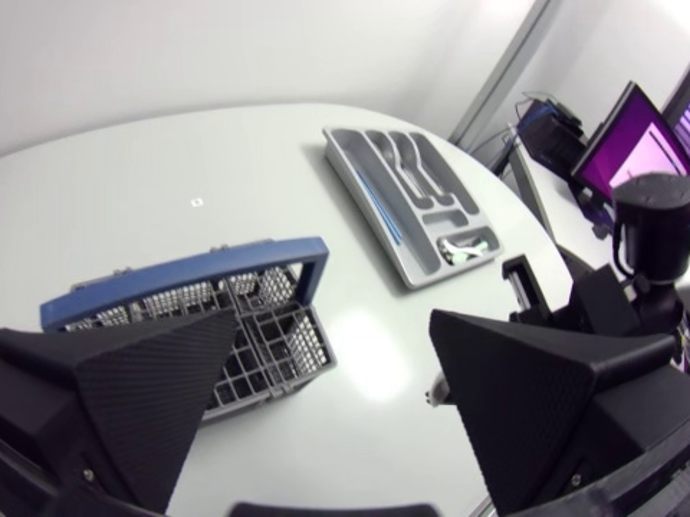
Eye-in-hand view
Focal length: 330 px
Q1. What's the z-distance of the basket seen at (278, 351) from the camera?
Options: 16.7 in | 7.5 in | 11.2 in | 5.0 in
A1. 11.2 in

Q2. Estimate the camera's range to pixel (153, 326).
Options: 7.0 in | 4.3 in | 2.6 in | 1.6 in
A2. 2.6 in

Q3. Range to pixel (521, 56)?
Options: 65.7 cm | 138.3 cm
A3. 65.7 cm

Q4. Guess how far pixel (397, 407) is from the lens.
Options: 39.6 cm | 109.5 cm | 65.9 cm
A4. 39.6 cm

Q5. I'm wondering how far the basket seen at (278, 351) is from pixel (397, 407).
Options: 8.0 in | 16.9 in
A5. 8.0 in

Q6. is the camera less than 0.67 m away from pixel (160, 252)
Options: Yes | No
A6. Yes

